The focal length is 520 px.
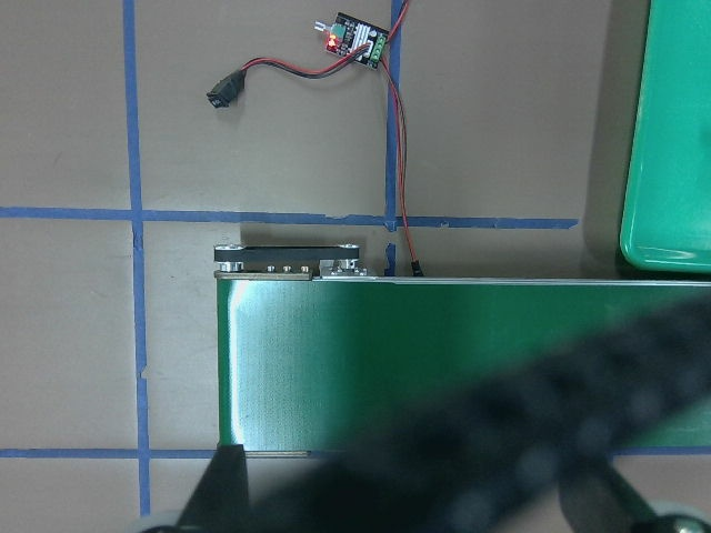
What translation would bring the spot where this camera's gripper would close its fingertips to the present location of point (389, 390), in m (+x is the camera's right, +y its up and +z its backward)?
(0.014, -0.047, -0.280)

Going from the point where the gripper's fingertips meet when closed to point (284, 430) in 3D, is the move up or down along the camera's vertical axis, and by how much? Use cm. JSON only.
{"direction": "down", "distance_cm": 8.1}

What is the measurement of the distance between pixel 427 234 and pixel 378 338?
0.12 m

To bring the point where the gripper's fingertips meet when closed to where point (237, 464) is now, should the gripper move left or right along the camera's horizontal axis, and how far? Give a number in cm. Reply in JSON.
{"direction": "left", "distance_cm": 4.4}

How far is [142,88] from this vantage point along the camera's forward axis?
18.52 inches

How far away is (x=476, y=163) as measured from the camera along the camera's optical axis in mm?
494

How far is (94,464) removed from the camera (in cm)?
51.5

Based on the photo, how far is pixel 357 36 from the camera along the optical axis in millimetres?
465

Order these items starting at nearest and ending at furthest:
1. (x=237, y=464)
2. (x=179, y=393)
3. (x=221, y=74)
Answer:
1. (x=237, y=464)
2. (x=221, y=74)
3. (x=179, y=393)

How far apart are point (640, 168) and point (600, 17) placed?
146 millimetres

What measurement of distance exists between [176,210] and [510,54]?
346mm

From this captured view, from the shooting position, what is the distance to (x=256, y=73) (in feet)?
1.55

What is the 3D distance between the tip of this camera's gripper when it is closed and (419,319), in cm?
27.7

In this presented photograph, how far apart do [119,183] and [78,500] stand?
32.2cm

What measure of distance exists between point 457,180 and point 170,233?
0.28 meters

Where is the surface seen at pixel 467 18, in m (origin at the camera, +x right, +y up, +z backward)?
(0.100, 0.231, -0.476)

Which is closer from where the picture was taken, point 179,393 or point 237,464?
point 237,464

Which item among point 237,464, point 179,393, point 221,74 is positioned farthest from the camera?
point 179,393

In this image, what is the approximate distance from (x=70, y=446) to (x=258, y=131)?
1.191ft

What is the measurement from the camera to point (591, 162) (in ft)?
1.64

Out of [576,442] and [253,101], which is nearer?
[576,442]

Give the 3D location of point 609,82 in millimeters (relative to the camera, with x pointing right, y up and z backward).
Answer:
(238, 177, -489)

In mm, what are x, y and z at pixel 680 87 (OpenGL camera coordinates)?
(307, 173, -489)

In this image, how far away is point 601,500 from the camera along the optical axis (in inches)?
4.68

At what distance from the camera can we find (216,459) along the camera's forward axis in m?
0.14

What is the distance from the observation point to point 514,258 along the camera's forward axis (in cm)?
50.8
